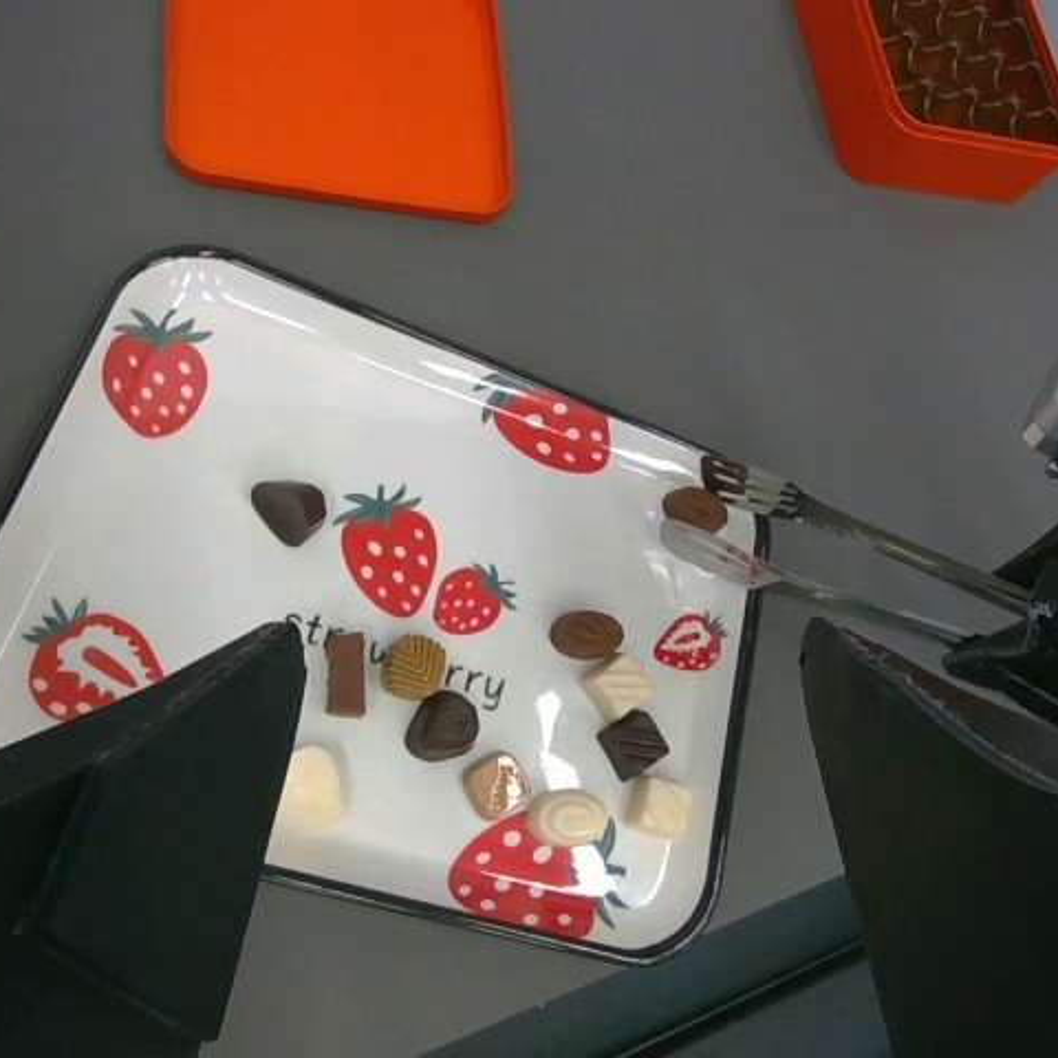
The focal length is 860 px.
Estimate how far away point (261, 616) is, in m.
0.38
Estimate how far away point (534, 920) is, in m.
0.38
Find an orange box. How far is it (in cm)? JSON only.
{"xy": [970, 144], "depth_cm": 59.3}
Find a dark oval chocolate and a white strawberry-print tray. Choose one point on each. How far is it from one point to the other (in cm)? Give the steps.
Dark oval chocolate: at (585, 633), depth ≈ 42.6 cm
White strawberry-print tray: at (492, 501), depth ≈ 43.9 cm
Difference across the image ≈ 8.0 cm
Depth difference = 43.9 - 42.6 = 1.3 cm
Straight-line distance = √(difference across the image² + depth difference²) = √(8.0² + 1.3²) = 8.1 cm
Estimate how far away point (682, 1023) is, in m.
0.41
